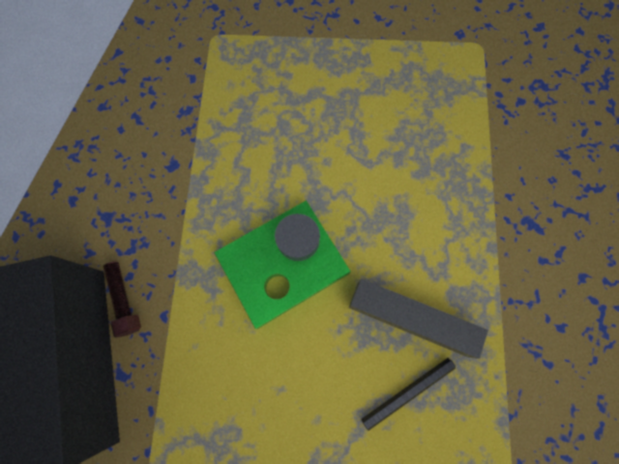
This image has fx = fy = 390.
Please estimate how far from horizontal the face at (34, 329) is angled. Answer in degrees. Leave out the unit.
0
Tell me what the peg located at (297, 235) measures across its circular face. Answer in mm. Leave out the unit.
34
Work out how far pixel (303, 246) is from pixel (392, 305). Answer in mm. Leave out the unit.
78
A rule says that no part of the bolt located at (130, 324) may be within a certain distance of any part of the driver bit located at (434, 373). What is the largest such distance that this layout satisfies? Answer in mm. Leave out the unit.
177
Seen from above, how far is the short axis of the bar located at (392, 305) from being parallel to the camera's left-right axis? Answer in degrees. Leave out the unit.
63
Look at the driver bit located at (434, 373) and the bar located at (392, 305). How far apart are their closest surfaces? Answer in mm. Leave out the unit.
6
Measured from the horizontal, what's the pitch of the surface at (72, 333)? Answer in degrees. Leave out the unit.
90
